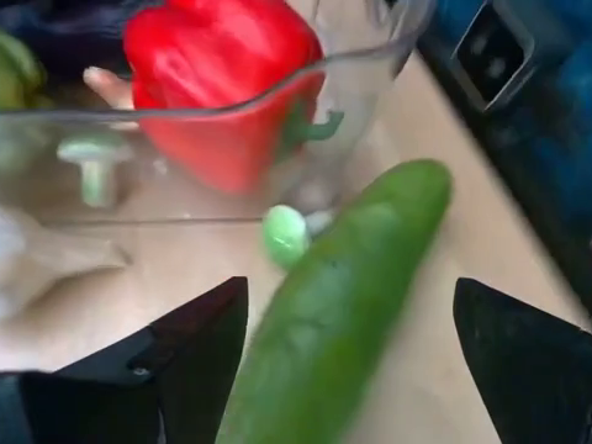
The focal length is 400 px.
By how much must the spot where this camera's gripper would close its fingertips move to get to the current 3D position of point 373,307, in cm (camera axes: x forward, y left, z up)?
(3.2, -1.1, -1.0)

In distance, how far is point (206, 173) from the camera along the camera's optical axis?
17.8 cm

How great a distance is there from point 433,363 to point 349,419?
5.8 cm

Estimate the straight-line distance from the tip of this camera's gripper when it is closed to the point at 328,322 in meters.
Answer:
0.030

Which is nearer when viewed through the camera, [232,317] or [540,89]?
[232,317]

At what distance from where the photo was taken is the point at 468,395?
16.5 cm

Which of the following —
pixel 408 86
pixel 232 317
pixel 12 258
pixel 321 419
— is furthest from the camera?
pixel 408 86

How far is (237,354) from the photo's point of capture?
0.094 meters

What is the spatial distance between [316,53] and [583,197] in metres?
0.148

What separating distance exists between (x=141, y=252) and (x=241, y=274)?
47 mm

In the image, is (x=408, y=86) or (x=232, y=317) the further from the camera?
(x=408, y=86)

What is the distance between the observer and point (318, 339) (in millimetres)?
132

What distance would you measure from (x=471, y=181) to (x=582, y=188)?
5.2 centimetres

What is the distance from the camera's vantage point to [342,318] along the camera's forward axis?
0.446 ft

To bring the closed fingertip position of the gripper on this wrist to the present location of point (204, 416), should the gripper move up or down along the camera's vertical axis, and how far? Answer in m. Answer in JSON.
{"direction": "down", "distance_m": 0.017}

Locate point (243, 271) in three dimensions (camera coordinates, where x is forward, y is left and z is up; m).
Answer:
(0.184, 0.024, -0.023)

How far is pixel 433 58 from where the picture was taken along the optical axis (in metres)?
0.246

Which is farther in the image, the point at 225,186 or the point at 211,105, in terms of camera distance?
the point at 225,186

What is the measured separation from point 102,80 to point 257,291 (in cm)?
11.4

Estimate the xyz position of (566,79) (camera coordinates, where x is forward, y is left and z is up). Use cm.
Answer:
(18.6, -13.1, 6.9)

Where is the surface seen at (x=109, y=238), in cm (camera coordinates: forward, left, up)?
(18.9, 8.6, -0.8)

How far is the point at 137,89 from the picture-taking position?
0.563ft

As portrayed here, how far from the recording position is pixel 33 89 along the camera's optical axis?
16.8 centimetres

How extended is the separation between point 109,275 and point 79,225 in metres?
0.030

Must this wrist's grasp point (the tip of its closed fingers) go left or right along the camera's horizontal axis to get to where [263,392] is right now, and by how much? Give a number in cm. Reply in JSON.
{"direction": "left", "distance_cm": 2.6}

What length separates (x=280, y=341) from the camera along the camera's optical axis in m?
0.134

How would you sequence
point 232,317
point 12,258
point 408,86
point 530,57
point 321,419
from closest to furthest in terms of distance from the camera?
point 232,317, point 321,419, point 12,258, point 530,57, point 408,86
